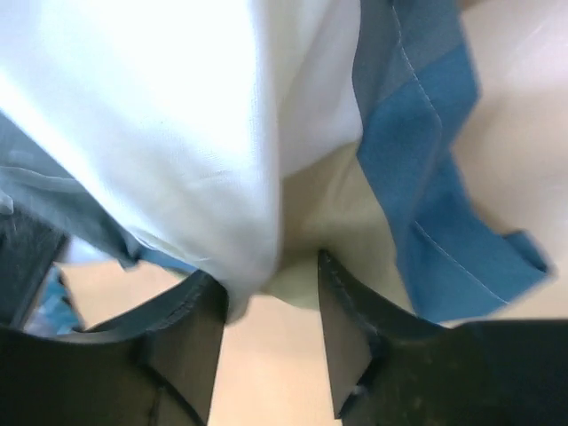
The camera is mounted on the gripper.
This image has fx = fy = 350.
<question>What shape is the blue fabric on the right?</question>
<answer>A long, folded strip</answer>
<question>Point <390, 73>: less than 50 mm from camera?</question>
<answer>no</answer>
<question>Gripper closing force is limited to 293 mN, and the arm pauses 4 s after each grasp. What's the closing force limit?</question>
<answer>293 mN</answer>
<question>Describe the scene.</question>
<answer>Two dark gripper fingers reach in from the bottom of the view, towards a bunched pile of fabric in white, olive-tan and blue. The fabric lies on a pale beige surface, and the picture is somewhat blurred. A dark object and some light blue material show at the left edge.</answer>
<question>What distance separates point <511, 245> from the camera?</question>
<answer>That's 142 mm.</answer>
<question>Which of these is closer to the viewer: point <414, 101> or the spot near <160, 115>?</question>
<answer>I'd say the spot near <160, 115>.</answer>
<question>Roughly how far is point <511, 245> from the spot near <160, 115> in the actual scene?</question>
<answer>My estimate is 143 mm.</answer>
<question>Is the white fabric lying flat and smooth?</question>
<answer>No, it is bunched up and folded.</answer>
